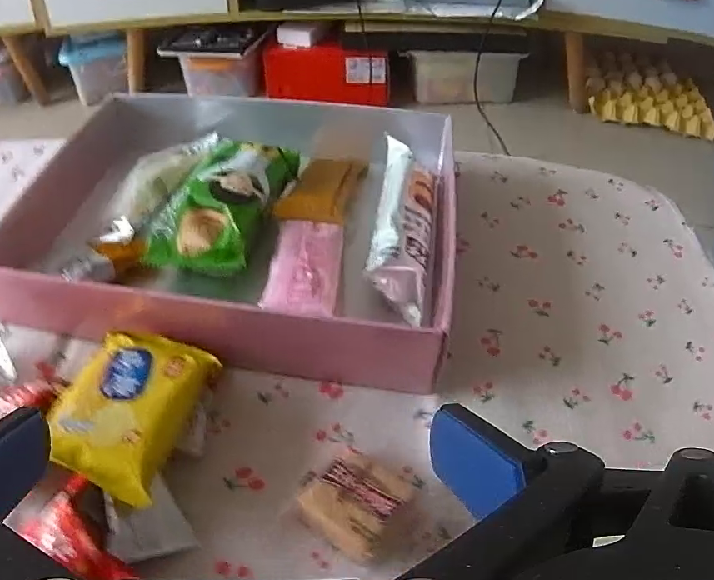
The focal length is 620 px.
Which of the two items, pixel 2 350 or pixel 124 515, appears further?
pixel 2 350

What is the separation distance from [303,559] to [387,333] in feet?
0.34

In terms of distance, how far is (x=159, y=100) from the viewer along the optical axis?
41.8 centimetres

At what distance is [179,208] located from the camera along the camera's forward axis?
1.067 ft

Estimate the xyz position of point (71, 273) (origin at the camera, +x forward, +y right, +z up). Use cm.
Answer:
(32.3, -16.0, 0.8)

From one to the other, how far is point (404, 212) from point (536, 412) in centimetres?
12.9

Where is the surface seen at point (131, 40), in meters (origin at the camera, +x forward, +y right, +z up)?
(1.060, -0.417, 0.478)

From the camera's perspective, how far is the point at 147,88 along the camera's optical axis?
1.16m

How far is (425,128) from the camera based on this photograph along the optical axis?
409 millimetres

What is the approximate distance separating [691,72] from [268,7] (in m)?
0.98

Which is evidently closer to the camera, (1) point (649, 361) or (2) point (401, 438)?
(2) point (401, 438)

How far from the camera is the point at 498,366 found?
31.2 centimetres

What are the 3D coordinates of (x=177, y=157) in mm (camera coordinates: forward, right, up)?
(387, -116, 87)

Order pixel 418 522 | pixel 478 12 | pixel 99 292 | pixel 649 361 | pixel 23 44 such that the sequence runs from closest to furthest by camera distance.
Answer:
pixel 418 522, pixel 99 292, pixel 649 361, pixel 478 12, pixel 23 44

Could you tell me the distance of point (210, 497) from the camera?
256mm

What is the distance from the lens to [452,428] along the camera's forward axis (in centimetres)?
12.0

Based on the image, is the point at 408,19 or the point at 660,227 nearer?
the point at 660,227

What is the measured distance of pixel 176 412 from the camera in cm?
25.3

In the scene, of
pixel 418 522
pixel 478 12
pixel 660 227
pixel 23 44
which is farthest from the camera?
pixel 23 44

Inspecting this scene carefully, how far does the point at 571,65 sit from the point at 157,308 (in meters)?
1.02

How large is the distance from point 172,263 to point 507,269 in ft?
0.63

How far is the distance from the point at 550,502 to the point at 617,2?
1086 mm

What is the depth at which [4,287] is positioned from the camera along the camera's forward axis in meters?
0.29
